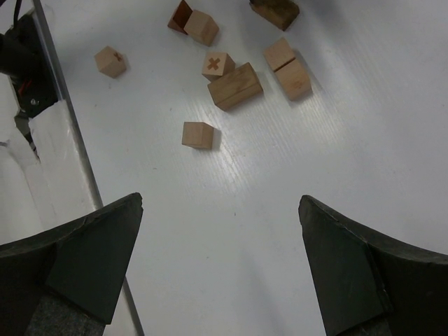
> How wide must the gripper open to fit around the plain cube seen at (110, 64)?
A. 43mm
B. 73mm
A. 43mm
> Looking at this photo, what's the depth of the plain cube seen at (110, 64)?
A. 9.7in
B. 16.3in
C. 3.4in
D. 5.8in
B. 16.3in
